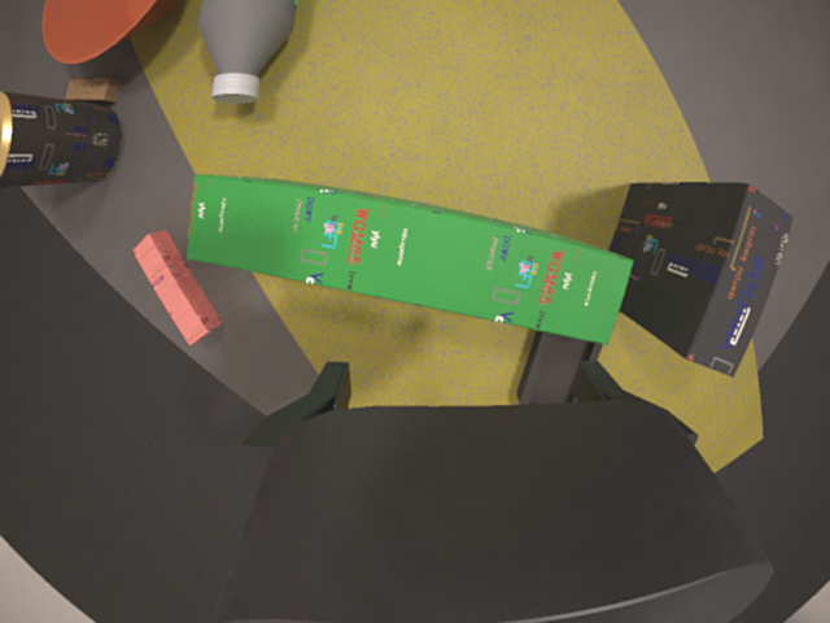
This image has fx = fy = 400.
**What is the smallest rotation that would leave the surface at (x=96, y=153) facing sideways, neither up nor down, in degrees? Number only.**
0

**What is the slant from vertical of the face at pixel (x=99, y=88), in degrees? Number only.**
88

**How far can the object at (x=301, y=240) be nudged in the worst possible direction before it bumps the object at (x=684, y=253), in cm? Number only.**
3.3

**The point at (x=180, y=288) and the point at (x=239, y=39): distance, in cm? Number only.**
17.4

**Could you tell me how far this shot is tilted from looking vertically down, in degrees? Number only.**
16

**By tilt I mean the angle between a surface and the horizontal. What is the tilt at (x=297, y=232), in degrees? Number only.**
0

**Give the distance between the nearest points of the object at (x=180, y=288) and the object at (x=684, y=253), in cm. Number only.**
27.5

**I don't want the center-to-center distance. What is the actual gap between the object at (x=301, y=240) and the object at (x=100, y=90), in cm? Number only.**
17.9

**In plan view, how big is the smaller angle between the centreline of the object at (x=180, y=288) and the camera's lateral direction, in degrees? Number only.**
59

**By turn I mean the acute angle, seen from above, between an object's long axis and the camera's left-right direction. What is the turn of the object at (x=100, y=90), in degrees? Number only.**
15

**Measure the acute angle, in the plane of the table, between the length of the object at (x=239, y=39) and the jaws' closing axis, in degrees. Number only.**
85

